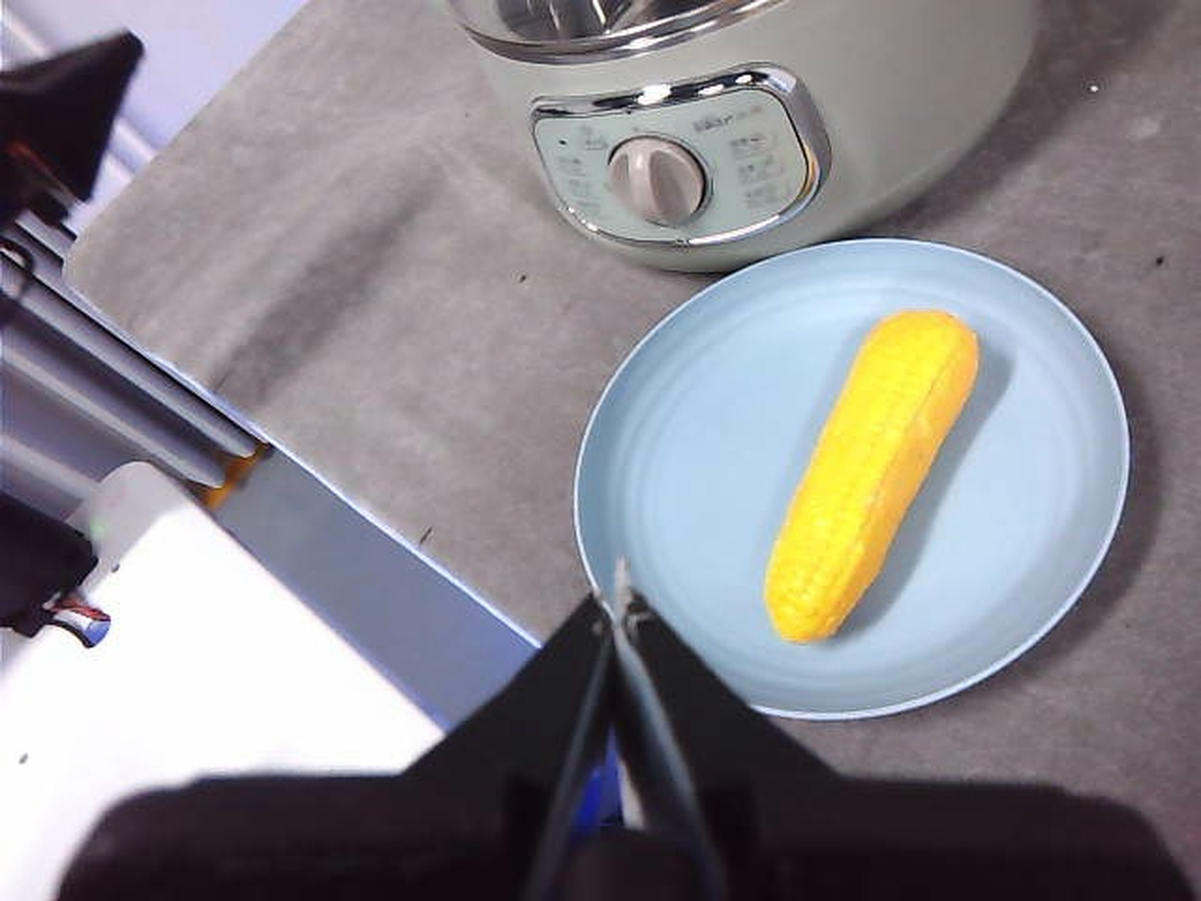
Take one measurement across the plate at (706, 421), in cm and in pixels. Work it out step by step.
Physical size ≈ 19.6 cm
Edges: (664, 320), (1059, 619)
Apparent size = √((1059 − 664)² + (619 − 320)²) = 495 px
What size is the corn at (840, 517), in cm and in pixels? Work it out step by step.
Physical size ≈ 12.9 cm
Edges: (782, 634), (943, 314)
Apparent size = √((943 − 782)² + (634 − 314)²) = 358 px
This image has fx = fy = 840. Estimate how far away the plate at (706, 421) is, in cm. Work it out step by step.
Depth = focal length × physical size ÷ apparent size = 840 × 19.6 ÷ 495 = 33.3 cm
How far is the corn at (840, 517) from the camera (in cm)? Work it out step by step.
Depth = focal length × physical size ÷ apparent size = 840 × 12.9 ÷ 358 = 30.3 cm
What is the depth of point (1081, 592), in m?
0.26
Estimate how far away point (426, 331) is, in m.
0.48
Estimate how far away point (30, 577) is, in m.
0.45
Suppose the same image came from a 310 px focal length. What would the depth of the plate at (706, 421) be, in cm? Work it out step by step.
Depth = focal length × physical size ÷ apparent size = 310 × 19.6 ÷ 495 = 12.3 cm
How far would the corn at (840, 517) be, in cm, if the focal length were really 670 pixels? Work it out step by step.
Depth = focal length × physical size ÷ apparent size = 670 × 12.9 ÷ 358 = 24.1 cm
